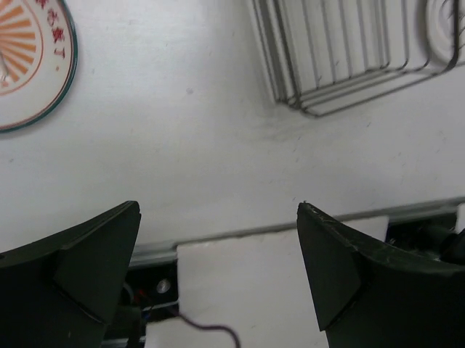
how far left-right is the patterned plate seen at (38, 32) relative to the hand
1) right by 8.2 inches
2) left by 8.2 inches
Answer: 2) left by 8.2 inches
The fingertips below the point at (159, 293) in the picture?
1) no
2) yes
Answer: 1) no
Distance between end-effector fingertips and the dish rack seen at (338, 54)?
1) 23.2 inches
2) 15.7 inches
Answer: 2) 15.7 inches
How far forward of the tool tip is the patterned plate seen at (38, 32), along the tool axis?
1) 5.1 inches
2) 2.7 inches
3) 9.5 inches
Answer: 3) 9.5 inches
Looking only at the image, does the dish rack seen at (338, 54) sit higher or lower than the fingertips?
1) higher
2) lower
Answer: 1) higher
